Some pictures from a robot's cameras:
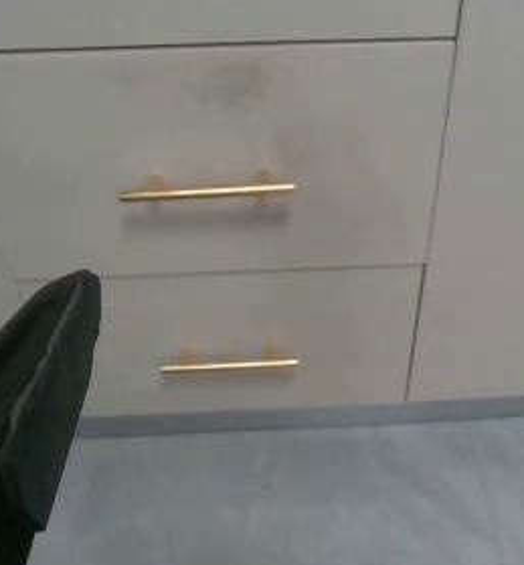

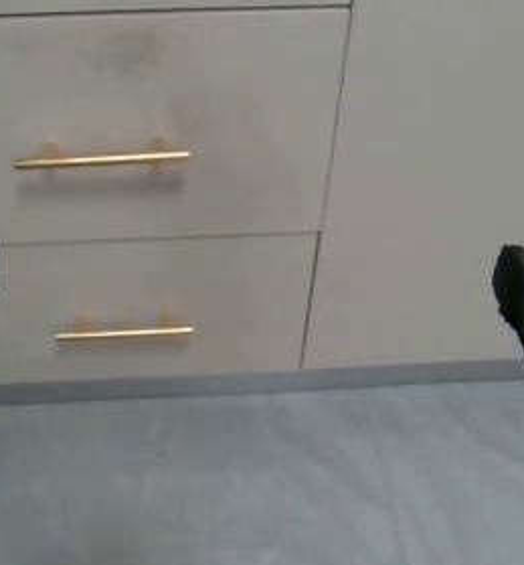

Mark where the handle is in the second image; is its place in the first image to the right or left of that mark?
right

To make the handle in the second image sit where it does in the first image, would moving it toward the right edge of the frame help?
yes

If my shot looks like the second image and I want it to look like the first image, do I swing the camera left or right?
left

